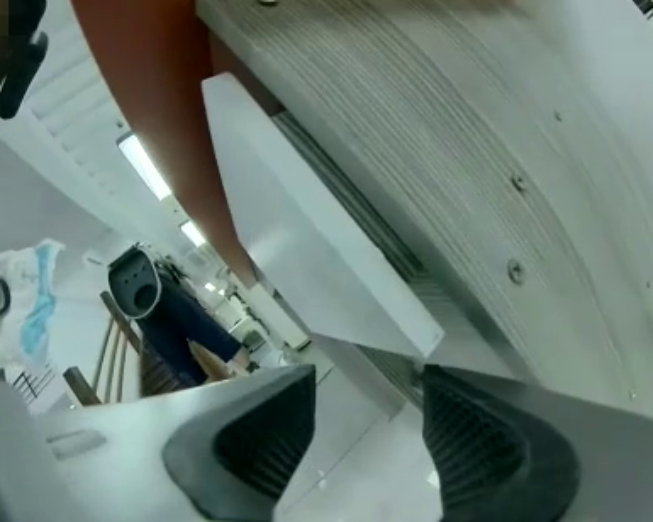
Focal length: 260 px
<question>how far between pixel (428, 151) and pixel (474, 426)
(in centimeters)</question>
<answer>9.1</answer>
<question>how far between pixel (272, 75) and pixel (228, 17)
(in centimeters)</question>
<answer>3.1</answer>
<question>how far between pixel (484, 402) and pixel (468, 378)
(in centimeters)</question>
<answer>1.4</answer>
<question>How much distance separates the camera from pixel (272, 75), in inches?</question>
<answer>2.7</answer>
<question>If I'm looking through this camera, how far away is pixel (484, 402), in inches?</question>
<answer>2.6</answer>
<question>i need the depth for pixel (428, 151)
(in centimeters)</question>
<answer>7.1</answer>
